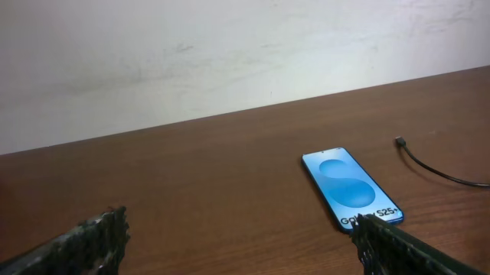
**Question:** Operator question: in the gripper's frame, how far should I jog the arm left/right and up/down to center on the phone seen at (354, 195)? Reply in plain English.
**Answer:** The in-plane displacement from the gripper axis to the phone seen at (354, 195) amounts to 14.2 centimeters right and 13.6 centimeters down.

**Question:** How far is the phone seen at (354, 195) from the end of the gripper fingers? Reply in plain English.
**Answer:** Measured from the fingertips, the phone seen at (354, 195) is 26.9 centimeters away.

